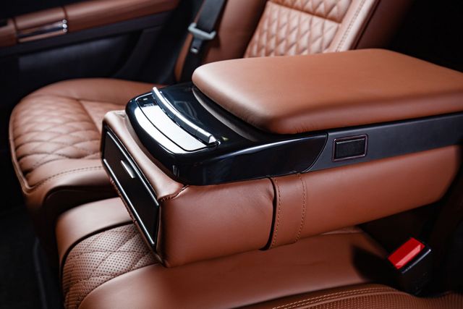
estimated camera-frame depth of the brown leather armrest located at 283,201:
1.1 m
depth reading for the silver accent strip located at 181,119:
1.2 m
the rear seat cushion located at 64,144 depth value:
1.6 m
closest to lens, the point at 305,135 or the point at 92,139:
the point at 305,135
